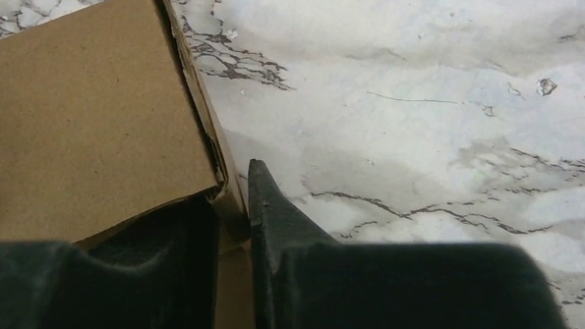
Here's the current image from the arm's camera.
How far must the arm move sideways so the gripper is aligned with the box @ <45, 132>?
34 millimetres left
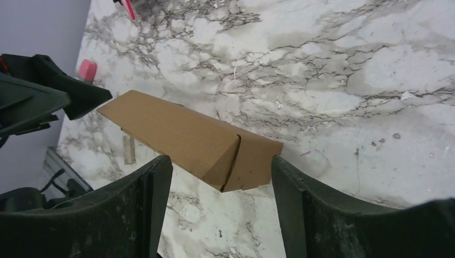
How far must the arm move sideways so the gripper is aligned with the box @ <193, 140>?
26 millimetres left
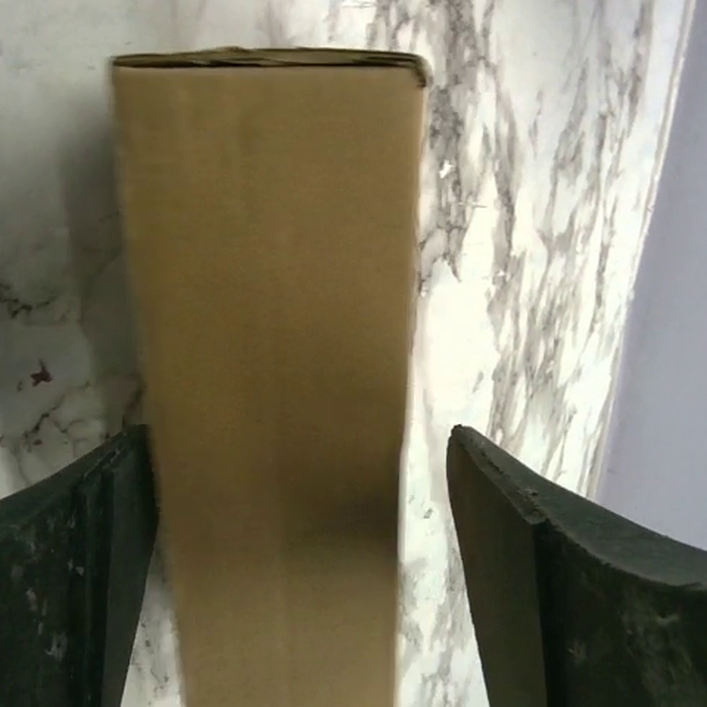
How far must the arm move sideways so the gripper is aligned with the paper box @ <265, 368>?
6 millimetres left
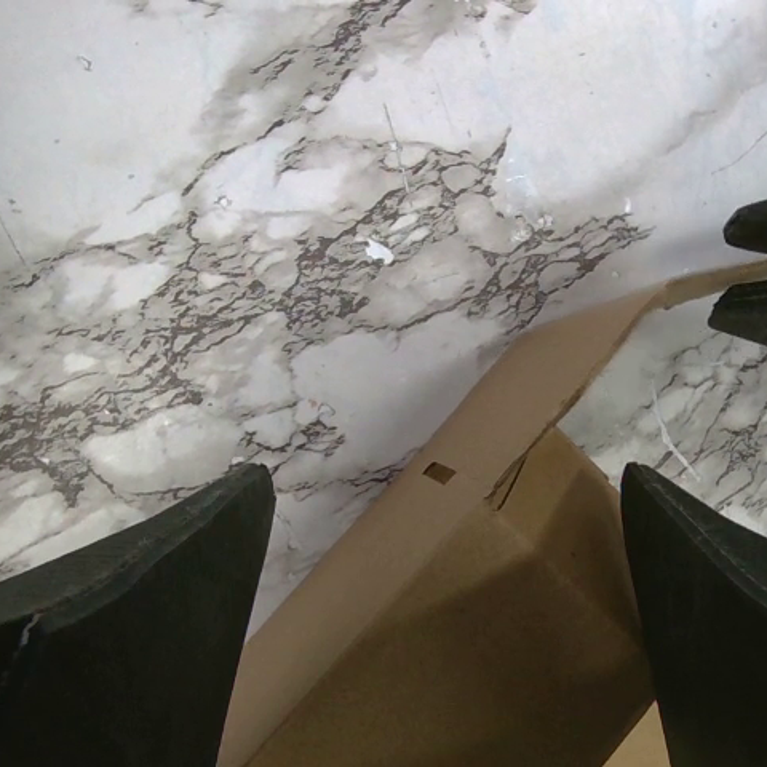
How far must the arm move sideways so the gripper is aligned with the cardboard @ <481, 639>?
8 millimetres right
